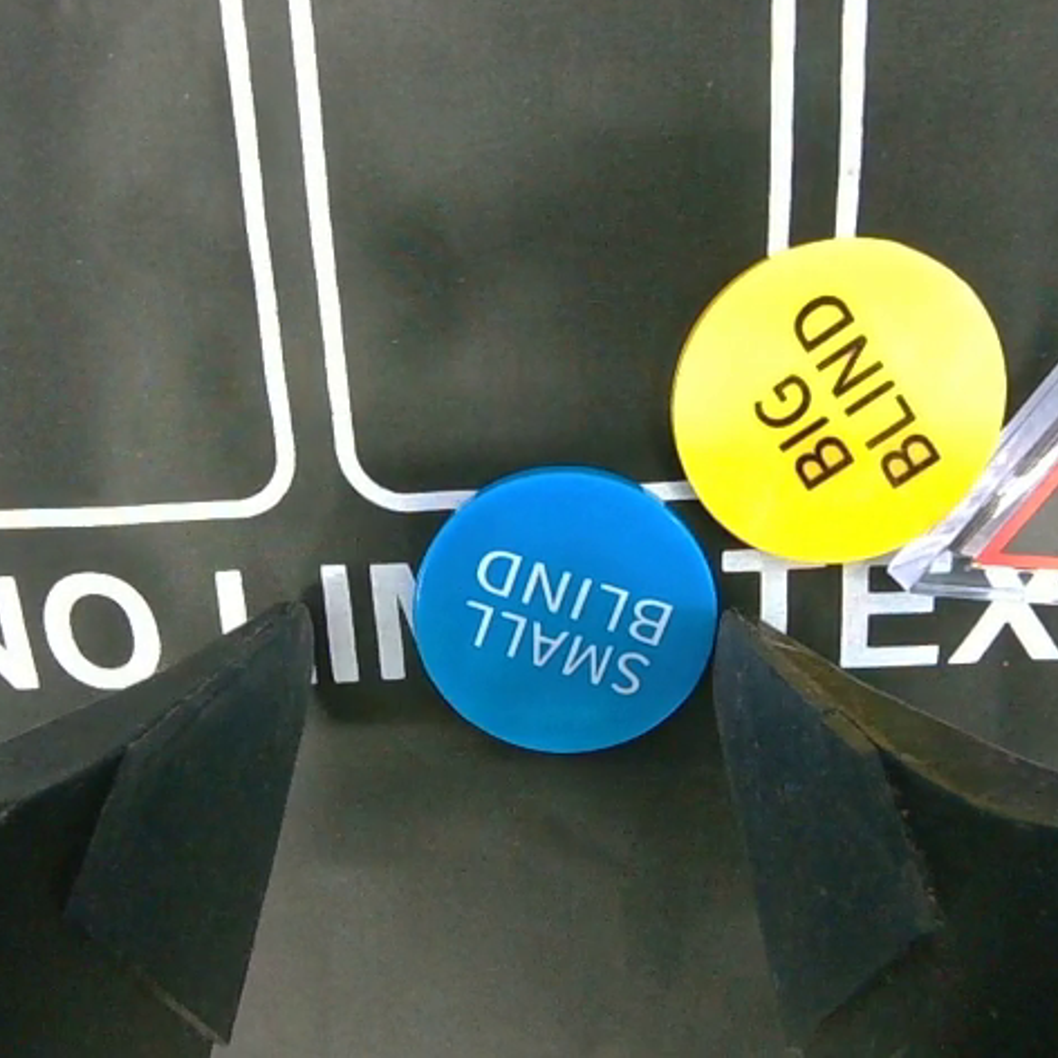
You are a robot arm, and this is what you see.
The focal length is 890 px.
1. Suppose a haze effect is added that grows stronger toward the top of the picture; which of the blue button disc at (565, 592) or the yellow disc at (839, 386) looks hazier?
the yellow disc
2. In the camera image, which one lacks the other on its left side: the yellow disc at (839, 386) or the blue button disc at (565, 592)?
the blue button disc
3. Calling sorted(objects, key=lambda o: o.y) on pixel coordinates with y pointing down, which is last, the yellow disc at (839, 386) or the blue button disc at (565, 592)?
the blue button disc
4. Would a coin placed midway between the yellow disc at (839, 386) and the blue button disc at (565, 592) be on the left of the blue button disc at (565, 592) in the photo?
no
